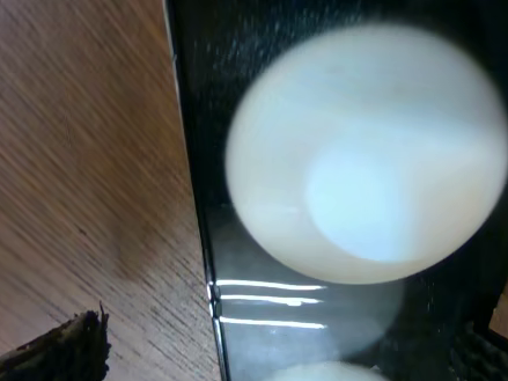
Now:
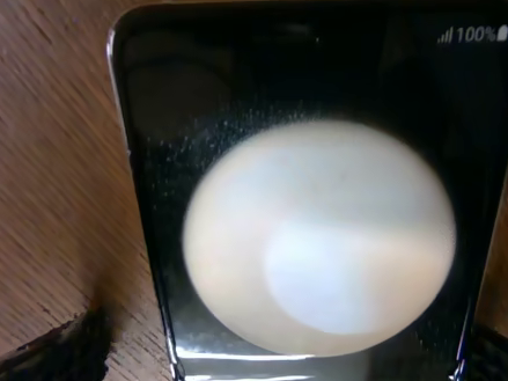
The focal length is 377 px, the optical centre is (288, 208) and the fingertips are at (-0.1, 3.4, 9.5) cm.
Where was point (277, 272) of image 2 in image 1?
[318, 191]
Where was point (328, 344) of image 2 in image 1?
[366, 271]
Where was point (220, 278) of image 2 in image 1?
[262, 196]
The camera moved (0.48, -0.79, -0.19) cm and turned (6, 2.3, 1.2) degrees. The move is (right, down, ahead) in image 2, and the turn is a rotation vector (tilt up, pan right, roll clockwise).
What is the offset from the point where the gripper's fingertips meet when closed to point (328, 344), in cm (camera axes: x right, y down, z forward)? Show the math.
Match in image 1: (366, 271)
Lens distortion: small
Without the rotation = (366, 271) rotated by (-6, -2.3, -1.2) degrees = (354, 310)
Disparity in y = 310 - 344 = -34 px
Pixels from centre = 310 - 208 = 102 px
Depth = (focal length * move down - pixels from centre * move ahead) / disparity = (377 * (-0.79) - 102 * (-0.19)) / (-34) = (-297.83 - (-19.38)) / (-34) = -278.45 / (-34) = 8.2 cm
Right of the camera = (x - centre x) * depth / focal length = (328 - 288) * 8.2 / 377 = 0.9 cm
Down from the camera = (y - centre y) * depth / focal length = (344 - 208) * 8.2 / 377 = 3.0 cm
Offset = (right, down, depth) - fingertips = (0.9, 3.0, 8.2) - (-0.1, 3.4, 9.5) = (1.0, -0.4, -1.3) cm
Between the fingers? yes
